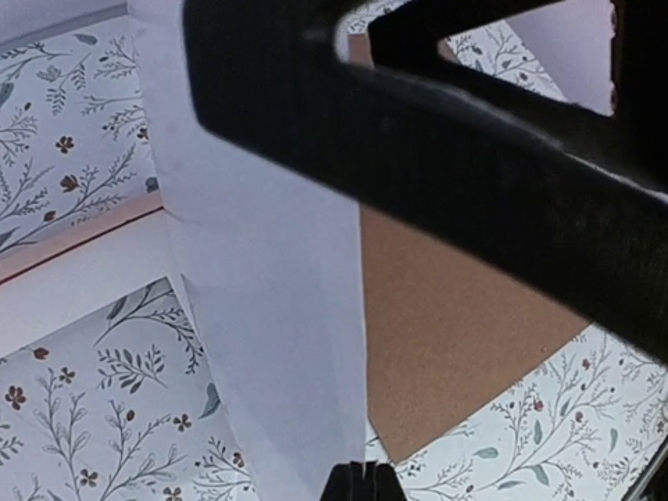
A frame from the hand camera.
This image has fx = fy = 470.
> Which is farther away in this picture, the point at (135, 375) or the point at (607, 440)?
the point at (607, 440)
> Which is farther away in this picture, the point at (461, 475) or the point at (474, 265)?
the point at (474, 265)
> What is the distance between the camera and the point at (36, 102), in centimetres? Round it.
approximately 36 cm
